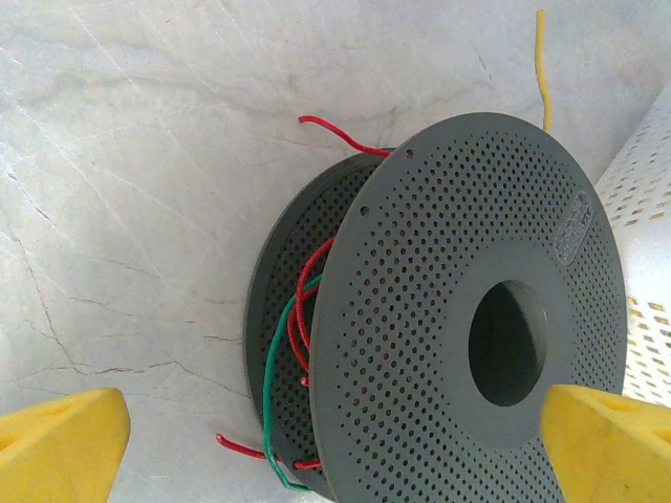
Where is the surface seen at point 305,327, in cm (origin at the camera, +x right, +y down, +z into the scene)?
(-1.1, 3.4, 18.7)

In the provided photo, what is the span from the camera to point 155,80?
0.17 m

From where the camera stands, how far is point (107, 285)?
6.34 inches

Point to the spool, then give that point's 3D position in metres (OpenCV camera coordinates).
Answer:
(461, 314), at (0.052, 0.024, 0.161)

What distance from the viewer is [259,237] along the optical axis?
192 mm

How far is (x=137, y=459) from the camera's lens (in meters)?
0.17

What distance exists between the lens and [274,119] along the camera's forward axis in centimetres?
19.7

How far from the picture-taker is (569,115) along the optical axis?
1.047ft

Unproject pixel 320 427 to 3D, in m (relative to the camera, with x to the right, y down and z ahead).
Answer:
(-0.003, 0.054, 0.128)

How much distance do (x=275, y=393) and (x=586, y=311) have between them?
6.29 inches

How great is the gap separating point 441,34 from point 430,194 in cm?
15.4

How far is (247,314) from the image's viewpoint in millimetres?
185

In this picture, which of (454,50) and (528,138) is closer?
(528,138)

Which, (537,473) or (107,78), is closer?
(107,78)

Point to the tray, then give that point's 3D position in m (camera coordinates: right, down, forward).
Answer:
[640,199], at (0.192, -0.033, 0.253)

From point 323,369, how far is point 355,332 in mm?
16

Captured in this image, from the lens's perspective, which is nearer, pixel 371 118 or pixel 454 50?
pixel 371 118

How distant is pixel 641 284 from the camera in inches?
8.90

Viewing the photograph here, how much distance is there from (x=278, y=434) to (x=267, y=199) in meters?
0.11
